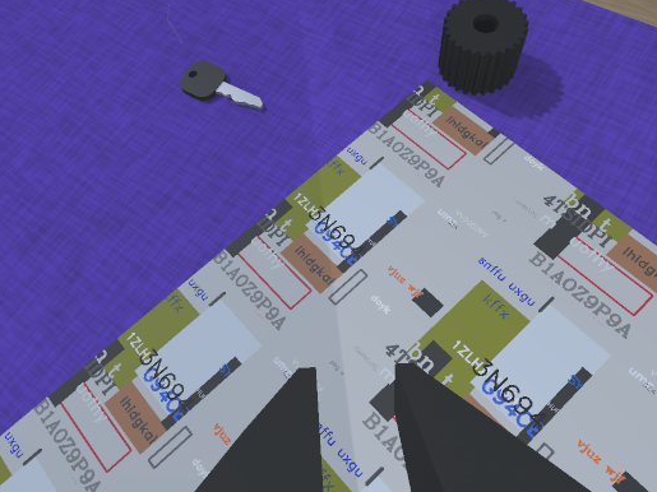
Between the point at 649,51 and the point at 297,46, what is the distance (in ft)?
0.488

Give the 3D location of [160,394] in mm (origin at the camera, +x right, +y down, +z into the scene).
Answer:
(-60, 53, 203)

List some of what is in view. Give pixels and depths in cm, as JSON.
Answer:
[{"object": "gear", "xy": [479, 51], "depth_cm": 22.5}, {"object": "key", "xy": [213, 86], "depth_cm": 25.5}]

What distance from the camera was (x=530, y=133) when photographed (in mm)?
236

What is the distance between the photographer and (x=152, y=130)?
0.252 m

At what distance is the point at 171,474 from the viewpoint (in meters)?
0.191

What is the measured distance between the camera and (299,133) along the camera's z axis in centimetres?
24.5

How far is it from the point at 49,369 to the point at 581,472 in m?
0.185

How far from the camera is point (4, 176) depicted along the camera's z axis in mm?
248

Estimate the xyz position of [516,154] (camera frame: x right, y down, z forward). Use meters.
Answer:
(0.074, -0.036, 0.232)

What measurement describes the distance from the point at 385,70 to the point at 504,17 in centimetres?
5.2

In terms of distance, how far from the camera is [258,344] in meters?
0.208

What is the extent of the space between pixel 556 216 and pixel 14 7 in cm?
28.0

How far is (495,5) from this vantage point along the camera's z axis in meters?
0.234

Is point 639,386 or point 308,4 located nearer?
point 639,386

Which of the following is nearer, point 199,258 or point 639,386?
point 639,386

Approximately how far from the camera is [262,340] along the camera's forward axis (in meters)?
0.208
